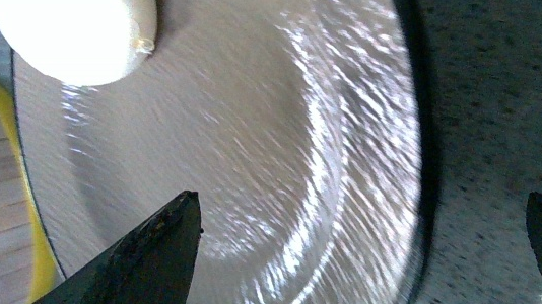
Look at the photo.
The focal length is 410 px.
Query: From the wrist camera view, how far is the bun from the fingertips in centimetres?
Result: 13 cm from the fingertips.
